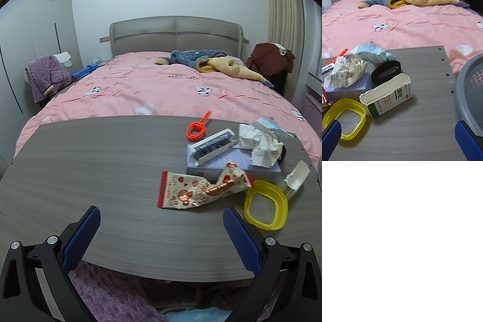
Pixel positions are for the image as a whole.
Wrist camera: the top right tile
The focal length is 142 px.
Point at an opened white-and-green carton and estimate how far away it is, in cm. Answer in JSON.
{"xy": [386, 96], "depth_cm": 21.2}
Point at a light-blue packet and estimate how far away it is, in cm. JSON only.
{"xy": [371, 52], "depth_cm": 24.9}
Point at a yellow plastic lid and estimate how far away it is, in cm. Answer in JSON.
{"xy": [344, 118], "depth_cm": 23.0}
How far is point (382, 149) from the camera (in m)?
0.185
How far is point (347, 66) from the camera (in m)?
0.237
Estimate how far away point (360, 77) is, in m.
0.253
